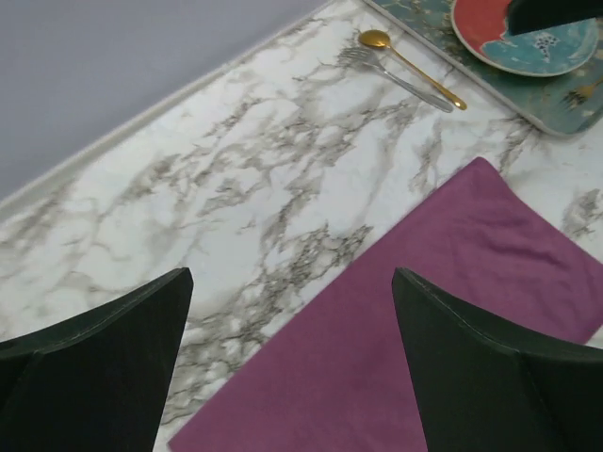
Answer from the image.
Prompt: If you measured straight from the silver fork at pixel (400, 84) to the tray at pixel (528, 104) with a ruler, what would you get (mm)?
Response: 185 mm

Prompt: Compared with the silver fork at pixel (400, 84), is point (174, 395) farther from the camera?
Response: no

Prompt: what depth is the tray at pixel (528, 104) at
In mm, please.
Response: 529 mm

Prompt: Please tell me the depth of point (549, 271) as seen from the camera. In mm, please.
Response: 439 mm

Prompt: How far does point (174, 395) sit from point (234, 87) (mm)?
Response: 423 mm

Prompt: Depth estimate for point (434, 384), please. In mm, please.
Response: 101 mm

Prompt: Which is closer: point (70, 61), point (213, 65)?
Response: point (70, 61)

Prompt: what is distance of point (566, 72) to the camera
In mm, please.
Response: 550 mm

